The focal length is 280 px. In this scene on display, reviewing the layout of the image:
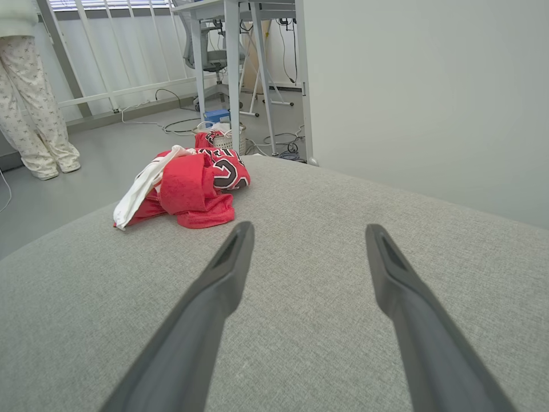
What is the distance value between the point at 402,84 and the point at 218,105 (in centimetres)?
248.2

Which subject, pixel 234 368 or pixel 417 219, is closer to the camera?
pixel 234 368

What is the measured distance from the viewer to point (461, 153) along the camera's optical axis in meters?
0.511

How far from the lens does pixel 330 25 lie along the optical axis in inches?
23.86

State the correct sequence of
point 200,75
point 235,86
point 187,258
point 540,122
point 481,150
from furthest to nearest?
point 200,75 → point 235,86 → point 481,150 → point 540,122 → point 187,258

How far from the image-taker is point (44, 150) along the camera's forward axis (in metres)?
1.702

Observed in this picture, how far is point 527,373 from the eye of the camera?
159 millimetres

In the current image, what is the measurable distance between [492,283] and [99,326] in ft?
1.149

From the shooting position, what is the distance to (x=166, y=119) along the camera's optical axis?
2801 mm

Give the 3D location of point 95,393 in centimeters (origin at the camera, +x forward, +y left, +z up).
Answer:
(21.3, 13.2, -13.9)

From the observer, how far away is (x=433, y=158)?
0.559 metres

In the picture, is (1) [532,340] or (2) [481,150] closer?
(1) [532,340]

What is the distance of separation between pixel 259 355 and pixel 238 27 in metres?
1.173

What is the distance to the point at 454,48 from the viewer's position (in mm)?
445

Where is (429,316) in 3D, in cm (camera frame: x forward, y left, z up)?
(6.5, -3.8, -2.7)

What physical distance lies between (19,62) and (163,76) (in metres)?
1.679

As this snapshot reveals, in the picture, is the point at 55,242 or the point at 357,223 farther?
the point at 55,242

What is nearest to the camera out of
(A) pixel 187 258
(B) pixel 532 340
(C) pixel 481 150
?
(B) pixel 532 340

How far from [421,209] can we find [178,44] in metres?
3.344

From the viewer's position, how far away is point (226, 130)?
1.584 m

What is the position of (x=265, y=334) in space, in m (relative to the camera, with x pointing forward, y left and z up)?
(0.220, 0.006, -0.100)

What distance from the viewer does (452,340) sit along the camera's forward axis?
59 mm

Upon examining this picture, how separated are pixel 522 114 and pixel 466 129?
8.9 centimetres
